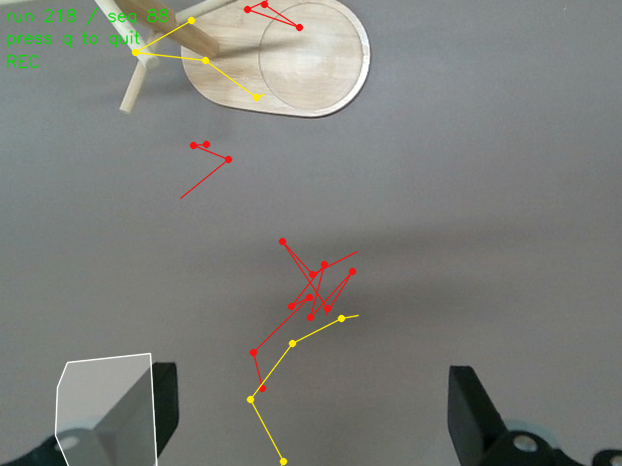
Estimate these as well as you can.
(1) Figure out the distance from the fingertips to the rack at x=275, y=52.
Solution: 0.427 meters from the fingertips.
